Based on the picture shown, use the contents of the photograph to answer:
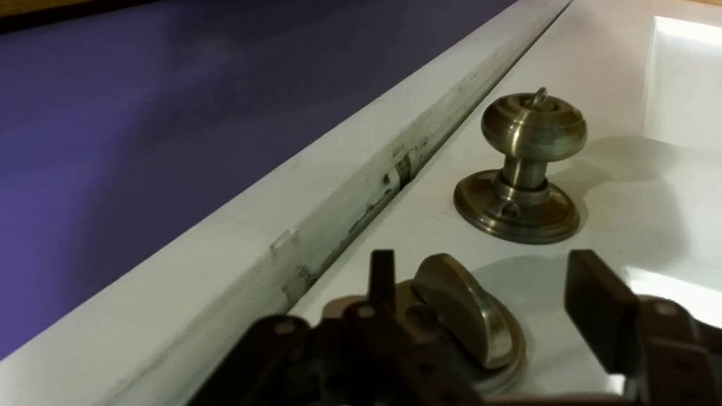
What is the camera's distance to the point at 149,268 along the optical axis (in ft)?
0.633

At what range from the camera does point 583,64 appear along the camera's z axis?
535mm

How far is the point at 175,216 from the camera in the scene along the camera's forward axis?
25.5 centimetres

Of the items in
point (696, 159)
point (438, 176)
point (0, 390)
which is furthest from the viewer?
point (696, 159)

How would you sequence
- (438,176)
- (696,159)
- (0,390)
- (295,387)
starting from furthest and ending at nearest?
(696,159) > (438,176) > (0,390) > (295,387)

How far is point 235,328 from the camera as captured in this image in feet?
0.615

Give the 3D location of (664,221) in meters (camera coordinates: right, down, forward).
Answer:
(0.170, 0.010, 0.282)

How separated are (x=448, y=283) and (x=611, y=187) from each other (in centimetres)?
17.4

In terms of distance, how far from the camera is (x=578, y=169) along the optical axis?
0.327 m

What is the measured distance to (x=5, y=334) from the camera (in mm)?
190

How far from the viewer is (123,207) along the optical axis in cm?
25.8

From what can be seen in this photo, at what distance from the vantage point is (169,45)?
0.451 meters

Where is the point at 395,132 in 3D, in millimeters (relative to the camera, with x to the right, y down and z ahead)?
(21, -42, 307)

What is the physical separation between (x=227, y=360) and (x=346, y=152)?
18.5cm

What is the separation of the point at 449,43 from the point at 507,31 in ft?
0.213

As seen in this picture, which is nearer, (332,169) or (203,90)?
(332,169)

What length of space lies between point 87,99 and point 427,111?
22.3 centimetres

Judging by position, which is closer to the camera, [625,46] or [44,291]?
[44,291]

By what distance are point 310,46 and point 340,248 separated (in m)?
0.298

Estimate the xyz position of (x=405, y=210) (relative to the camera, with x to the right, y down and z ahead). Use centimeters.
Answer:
(2.3, 0.4, 27.1)

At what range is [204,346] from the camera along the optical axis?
17.4 centimetres

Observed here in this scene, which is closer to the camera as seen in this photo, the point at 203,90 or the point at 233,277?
the point at 233,277

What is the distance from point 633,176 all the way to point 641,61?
0.315m
